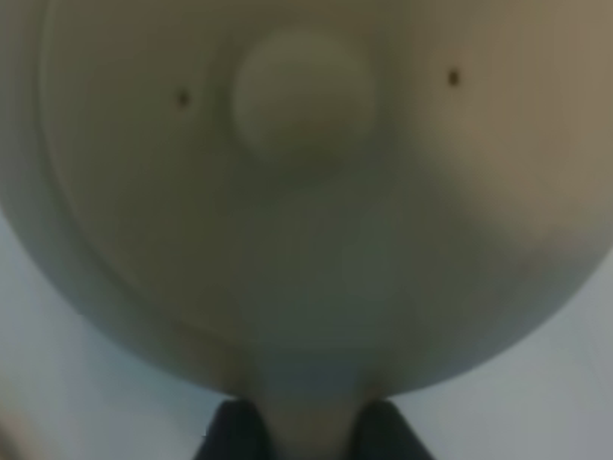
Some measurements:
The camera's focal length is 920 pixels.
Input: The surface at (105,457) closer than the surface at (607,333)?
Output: no
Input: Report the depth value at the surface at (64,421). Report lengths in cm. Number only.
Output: 26.8
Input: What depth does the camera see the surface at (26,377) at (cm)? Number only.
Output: 26.7
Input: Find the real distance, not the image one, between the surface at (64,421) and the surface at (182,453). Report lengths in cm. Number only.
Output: 3.7
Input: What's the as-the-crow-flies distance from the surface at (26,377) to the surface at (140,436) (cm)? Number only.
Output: 3.8
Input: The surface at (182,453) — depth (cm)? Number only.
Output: 25.8
